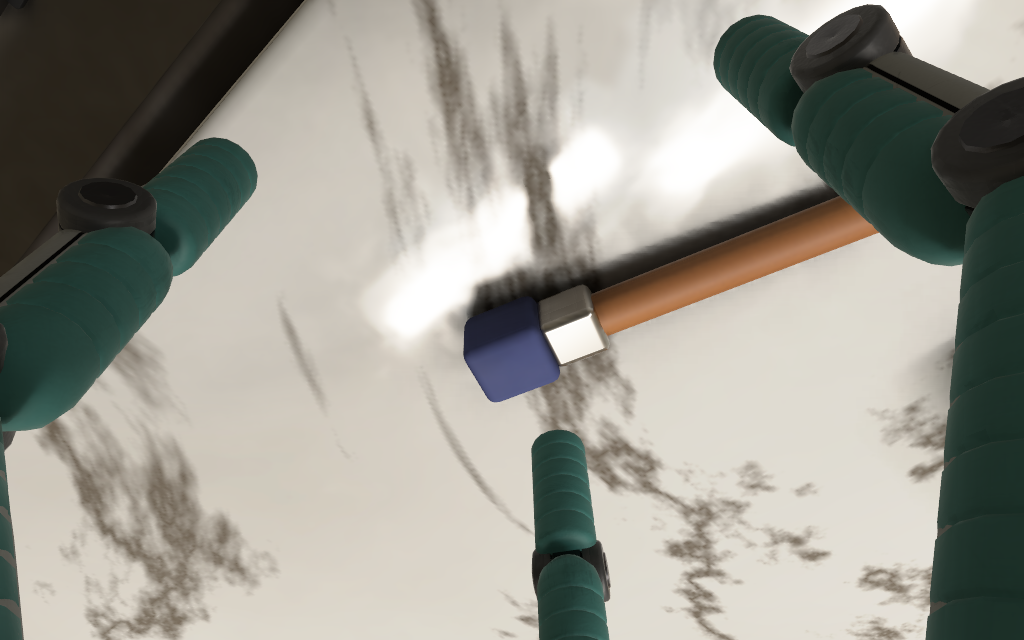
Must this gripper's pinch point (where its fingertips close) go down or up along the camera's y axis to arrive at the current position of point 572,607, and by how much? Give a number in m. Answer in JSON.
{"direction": "down", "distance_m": 0.081}

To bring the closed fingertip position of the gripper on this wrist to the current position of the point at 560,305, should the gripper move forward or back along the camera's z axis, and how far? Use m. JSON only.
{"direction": "forward", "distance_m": 0.076}

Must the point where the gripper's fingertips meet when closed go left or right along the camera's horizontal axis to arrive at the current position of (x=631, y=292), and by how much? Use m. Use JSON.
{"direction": "right", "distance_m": 0.042}

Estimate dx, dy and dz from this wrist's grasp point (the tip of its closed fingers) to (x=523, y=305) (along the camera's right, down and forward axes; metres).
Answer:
(0.005, 0.011, 0.080)

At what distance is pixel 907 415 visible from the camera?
0.944 feet

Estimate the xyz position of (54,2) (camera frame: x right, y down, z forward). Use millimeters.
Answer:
(-598, -415, 898)

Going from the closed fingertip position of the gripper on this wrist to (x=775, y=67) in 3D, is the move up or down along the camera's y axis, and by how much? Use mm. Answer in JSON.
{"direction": "up", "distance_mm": 26}

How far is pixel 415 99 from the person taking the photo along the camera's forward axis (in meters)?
0.21

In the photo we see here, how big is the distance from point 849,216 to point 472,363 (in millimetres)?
133

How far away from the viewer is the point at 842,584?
0.35 meters

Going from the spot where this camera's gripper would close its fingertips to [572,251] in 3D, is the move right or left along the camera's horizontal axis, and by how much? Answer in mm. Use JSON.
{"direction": "right", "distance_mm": 22}

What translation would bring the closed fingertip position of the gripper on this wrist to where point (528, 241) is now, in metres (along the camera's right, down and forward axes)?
(0.007, -0.012, 0.076)

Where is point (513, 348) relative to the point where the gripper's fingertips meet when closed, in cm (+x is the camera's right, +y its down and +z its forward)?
(0.1, 2.6, 7.0)

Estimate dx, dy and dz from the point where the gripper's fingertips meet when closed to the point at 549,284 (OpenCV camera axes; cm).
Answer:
(1.5, 0.3, 8.6)

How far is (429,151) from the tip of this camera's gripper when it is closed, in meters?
0.07

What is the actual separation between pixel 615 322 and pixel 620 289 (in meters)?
0.01

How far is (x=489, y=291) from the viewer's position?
0.833 ft

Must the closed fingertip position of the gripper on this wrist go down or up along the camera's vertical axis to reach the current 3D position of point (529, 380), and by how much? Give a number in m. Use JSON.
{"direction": "down", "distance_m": 0.038}

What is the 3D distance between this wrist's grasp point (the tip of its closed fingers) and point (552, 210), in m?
0.07

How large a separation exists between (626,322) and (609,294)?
11 millimetres
